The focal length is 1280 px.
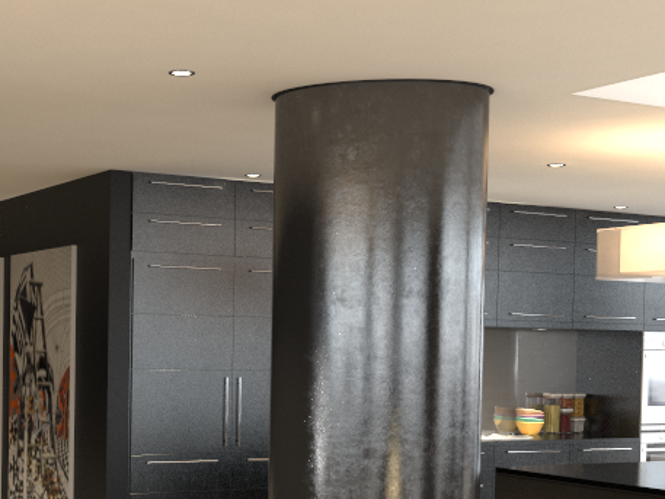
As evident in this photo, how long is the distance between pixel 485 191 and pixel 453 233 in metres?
0.26

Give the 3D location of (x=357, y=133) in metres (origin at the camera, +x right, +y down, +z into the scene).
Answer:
(0.09, -0.46, 5.25)

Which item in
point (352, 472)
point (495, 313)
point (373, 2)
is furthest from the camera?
point (495, 313)

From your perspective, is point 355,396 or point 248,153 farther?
point 248,153

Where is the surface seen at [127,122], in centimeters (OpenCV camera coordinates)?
(-98, -61, 619)

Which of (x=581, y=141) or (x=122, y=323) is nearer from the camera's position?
(x=581, y=141)

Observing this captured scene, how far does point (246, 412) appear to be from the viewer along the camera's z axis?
8150mm

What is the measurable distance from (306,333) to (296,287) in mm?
200

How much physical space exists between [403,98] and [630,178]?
3.29 meters

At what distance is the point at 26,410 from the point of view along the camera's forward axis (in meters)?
8.70

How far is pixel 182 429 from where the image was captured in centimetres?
789

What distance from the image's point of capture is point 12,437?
29.3ft

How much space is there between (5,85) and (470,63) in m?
1.88

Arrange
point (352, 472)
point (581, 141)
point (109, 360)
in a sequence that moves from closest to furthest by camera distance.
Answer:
point (352, 472)
point (581, 141)
point (109, 360)

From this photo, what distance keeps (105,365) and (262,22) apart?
12.5 ft

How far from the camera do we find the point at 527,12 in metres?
4.25

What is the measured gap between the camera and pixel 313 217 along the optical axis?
5295 millimetres

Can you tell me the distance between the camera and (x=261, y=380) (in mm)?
8226

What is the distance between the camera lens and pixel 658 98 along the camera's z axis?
5.84 m

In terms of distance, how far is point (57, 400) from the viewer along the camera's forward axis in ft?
27.0

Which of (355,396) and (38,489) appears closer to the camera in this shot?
(355,396)

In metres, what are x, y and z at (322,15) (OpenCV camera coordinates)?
(-0.04, -0.74, 4.25)

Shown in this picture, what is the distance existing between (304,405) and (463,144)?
122cm
